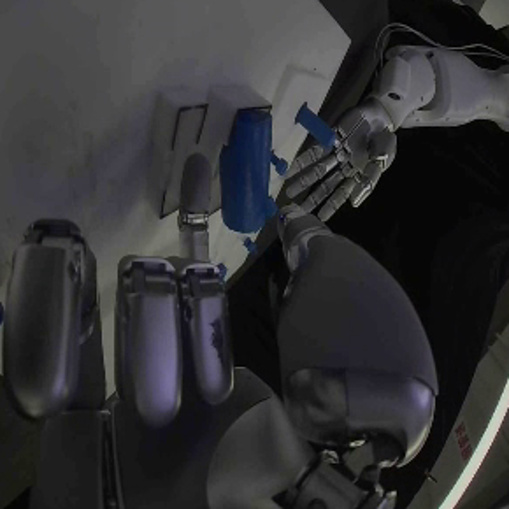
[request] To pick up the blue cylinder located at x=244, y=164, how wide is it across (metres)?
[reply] 0.029 metres
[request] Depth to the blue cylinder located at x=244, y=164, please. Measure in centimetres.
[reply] 13.0 centimetres
